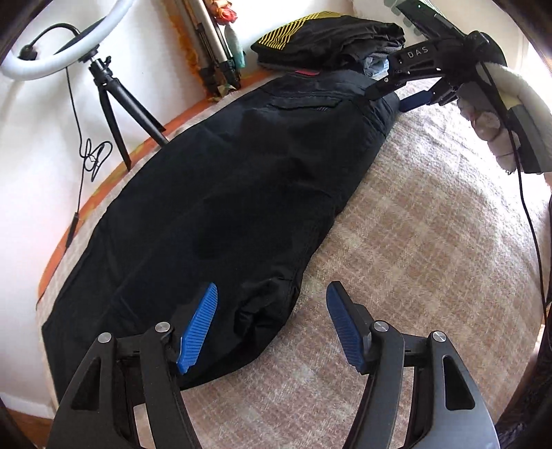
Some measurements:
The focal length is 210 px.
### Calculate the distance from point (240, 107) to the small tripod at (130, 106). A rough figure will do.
roughly 175 mm

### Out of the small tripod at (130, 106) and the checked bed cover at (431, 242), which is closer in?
the checked bed cover

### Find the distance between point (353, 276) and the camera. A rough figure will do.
roughly 137 mm

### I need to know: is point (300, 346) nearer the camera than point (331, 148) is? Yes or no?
yes

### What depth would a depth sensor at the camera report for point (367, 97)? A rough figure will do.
roughly 183 mm

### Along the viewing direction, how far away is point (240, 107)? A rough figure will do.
roughly 279 mm

